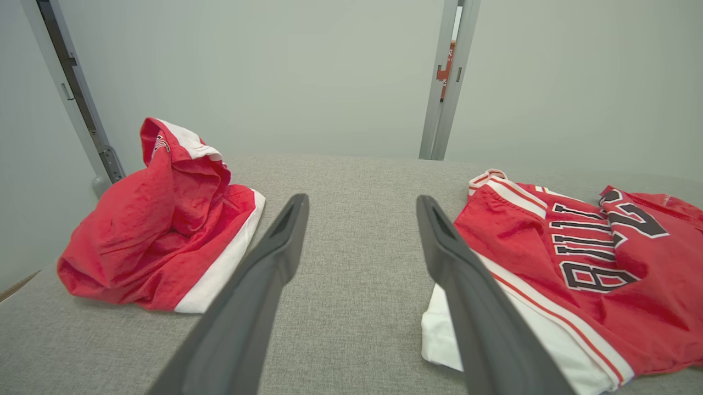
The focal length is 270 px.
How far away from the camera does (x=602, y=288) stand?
0.232m

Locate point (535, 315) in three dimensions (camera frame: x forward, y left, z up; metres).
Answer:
(0.208, -0.149, -0.102)

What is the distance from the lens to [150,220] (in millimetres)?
204

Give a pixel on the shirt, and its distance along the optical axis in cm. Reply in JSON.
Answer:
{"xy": [631, 308], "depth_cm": 20.8}

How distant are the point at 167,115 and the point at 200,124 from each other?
96mm

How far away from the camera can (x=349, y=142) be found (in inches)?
30.99

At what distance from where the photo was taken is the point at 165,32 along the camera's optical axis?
2.142 ft

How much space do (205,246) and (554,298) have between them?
30.5cm

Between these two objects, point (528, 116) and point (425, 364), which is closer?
point (425, 364)

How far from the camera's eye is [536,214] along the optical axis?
0.249m

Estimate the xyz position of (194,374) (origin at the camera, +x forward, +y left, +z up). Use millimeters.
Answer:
(51, 31, -37)

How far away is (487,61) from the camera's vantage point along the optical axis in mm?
663

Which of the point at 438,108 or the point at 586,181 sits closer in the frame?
the point at 586,181

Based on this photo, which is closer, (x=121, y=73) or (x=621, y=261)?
(x=621, y=261)

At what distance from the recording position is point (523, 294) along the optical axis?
22.5cm

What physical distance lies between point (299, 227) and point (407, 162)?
41.1cm

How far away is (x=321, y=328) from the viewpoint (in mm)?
208
